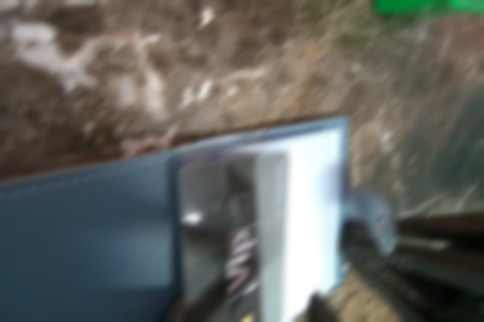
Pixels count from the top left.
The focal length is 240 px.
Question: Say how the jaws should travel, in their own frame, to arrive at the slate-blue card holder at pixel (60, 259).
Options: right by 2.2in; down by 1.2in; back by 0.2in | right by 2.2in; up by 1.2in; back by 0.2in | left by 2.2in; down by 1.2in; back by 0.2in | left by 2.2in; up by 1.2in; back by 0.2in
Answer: left by 2.2in; up by 1.2in; back by 0.2in

